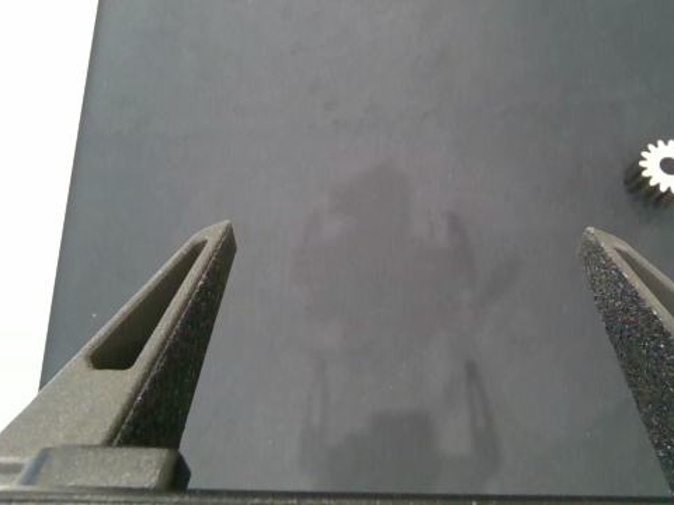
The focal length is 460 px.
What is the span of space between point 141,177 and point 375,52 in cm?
22.7

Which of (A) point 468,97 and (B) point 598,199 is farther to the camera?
(A) point 468,97

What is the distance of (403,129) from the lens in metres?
0.374

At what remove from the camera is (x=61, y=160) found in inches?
15.83

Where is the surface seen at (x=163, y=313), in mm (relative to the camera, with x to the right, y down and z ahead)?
(-36, 13, 97)

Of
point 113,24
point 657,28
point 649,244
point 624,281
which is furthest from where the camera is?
point 113,24

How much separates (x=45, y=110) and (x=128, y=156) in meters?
0.098

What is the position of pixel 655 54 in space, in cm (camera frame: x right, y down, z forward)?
(27.3, -17.1, 36.8)

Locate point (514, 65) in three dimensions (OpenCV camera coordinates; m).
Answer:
(0.153, -0.161, 0.380)

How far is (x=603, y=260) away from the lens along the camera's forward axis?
108mm

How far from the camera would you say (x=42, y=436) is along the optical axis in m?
0.068

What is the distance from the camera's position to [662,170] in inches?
12.19

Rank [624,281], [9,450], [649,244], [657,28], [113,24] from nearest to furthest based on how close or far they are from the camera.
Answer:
1. [9,450]
2. [624,281]
3. [649,244]
4. [657,28]
5. [113,24]

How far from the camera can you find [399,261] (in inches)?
13.46

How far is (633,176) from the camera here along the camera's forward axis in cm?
32.6

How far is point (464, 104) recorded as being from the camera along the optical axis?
374mm

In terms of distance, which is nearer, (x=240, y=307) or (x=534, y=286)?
(x=534, y=286)

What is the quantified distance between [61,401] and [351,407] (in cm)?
26.2

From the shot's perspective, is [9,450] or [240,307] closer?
[9,450]

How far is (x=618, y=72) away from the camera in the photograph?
36.7 centimetres

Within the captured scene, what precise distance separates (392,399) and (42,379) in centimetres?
25.5

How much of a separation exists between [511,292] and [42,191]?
1.270 ft

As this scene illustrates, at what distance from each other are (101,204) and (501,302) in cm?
32.5
